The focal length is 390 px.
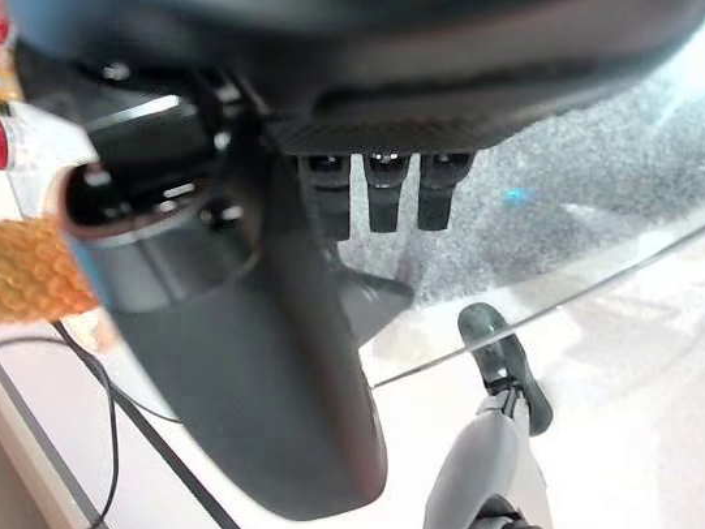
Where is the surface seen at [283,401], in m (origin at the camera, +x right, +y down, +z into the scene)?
(-0.011, 0.022, 0.062)

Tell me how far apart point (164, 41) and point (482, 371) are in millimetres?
640

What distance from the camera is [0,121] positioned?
389 millimetres

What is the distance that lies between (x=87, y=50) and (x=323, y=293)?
1.70 inches

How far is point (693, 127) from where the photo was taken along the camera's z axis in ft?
1.501

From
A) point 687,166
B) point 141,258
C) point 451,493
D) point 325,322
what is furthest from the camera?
point 687,166

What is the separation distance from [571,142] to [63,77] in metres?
0.578

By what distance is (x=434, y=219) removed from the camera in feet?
0.525

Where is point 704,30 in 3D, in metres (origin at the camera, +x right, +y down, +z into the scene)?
(0.370, -0.246, 0.409)

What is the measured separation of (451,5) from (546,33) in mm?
12

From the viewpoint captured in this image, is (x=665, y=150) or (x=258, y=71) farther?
(x=665, y=150)

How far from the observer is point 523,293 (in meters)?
0.577

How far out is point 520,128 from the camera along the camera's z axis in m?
0.066

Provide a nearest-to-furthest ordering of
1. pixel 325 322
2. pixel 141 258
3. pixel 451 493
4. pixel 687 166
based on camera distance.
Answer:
pixel 141 258, pixel 325 322, pixel 451 493, pixel 687 166

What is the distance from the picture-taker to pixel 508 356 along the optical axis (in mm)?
602

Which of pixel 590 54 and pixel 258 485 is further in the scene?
pixel 258 485

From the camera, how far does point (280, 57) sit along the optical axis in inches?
1.80

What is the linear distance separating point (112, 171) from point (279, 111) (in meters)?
0.022

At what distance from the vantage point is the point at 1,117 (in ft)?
1.275

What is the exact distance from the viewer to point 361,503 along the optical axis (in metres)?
0.087

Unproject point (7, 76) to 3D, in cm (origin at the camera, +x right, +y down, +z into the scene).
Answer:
(-32.9, -17.9, 36.5)

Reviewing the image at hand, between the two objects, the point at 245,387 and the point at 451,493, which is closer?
the point at 245,387

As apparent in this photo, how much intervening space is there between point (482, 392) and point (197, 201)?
656 mm
